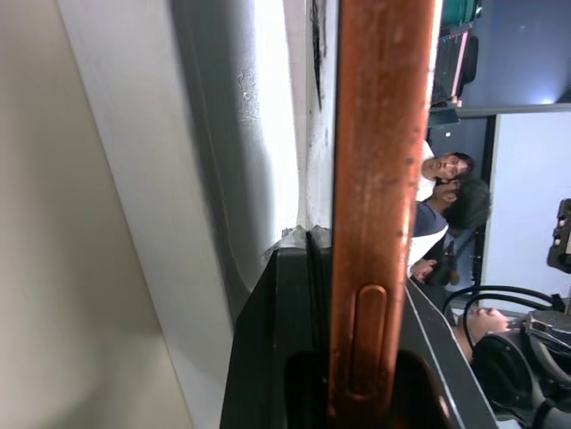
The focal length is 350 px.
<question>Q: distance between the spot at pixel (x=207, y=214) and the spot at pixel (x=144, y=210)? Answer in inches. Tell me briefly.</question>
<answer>Approximately 0.6 inches.</answer>
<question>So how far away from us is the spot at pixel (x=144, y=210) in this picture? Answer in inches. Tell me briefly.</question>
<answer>3.5 inches from the camera.</answer>
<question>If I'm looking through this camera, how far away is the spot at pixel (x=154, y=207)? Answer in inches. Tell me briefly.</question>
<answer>3.4 inches, roughly.</answer>
